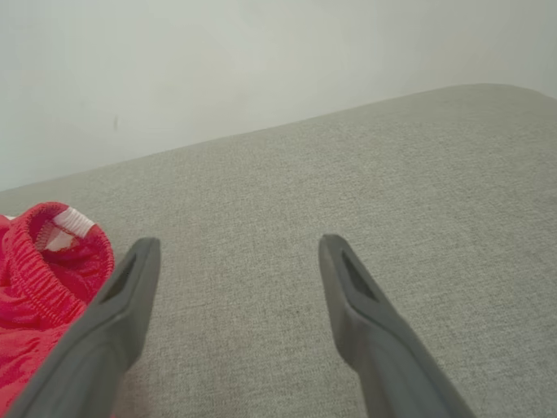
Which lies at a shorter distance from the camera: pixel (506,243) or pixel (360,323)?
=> Pixel (360,323).
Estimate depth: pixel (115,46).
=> About 50.4 cm.
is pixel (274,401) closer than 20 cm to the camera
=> Yes.
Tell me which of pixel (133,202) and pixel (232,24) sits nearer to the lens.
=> Pixel (133,202).
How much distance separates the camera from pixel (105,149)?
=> About 56.4 cm.
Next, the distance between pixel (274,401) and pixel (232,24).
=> About 47.1 cm.
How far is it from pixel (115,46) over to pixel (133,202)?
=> About 29.4 cm.
